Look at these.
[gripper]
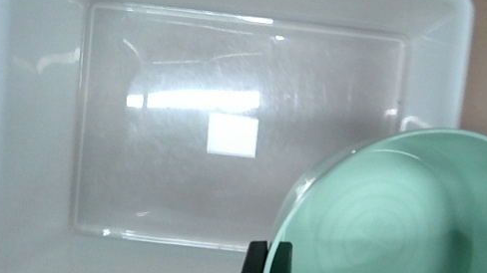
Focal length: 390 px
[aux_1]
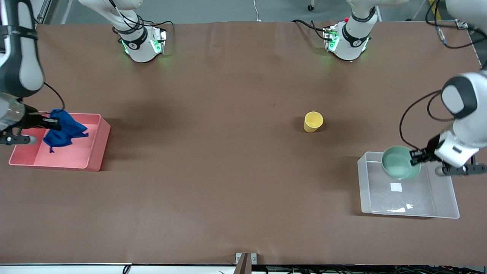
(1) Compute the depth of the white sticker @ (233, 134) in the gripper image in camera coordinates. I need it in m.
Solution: 0.358 m.
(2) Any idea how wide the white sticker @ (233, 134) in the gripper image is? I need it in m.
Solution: 0.045 m.
